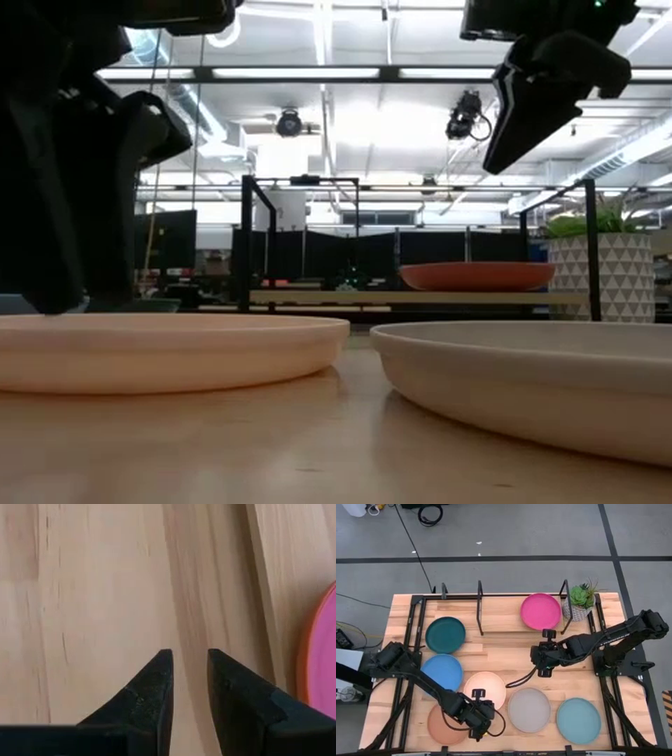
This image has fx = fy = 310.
- hand lateral shift for the orange plate at (304, 658): right 10 centimeters
- the orange plate at (304, 658) along-axis distance ahead of gripper: 11 centimeters
